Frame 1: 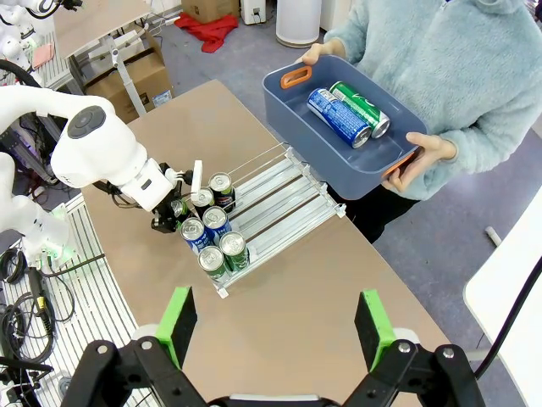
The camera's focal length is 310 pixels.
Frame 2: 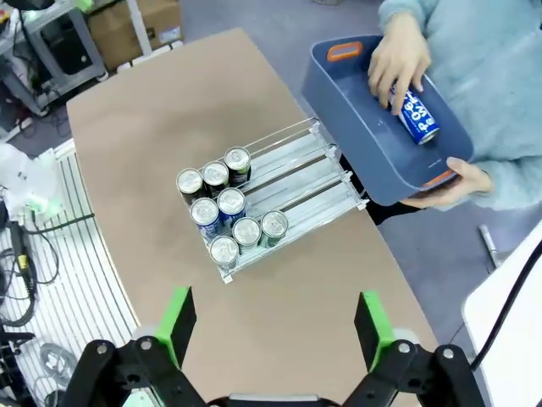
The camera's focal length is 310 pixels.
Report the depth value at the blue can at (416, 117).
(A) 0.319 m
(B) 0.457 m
(B)
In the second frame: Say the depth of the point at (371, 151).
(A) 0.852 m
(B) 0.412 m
(B)
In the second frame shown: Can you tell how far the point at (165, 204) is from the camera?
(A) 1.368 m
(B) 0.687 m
(B)
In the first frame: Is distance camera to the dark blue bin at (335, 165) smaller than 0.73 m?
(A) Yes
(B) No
(A)
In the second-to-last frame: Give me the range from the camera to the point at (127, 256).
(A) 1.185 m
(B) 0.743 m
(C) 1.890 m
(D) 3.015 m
(B)
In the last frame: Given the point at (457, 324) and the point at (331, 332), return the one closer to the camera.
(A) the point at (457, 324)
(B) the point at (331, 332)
(B)
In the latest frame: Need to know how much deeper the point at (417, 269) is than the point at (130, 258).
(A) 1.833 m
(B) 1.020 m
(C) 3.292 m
(B)
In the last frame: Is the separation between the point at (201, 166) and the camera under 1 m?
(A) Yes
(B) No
(A)
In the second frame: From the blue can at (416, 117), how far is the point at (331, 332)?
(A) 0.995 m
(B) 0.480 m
(B)
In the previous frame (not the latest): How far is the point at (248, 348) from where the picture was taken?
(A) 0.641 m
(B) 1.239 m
(A)
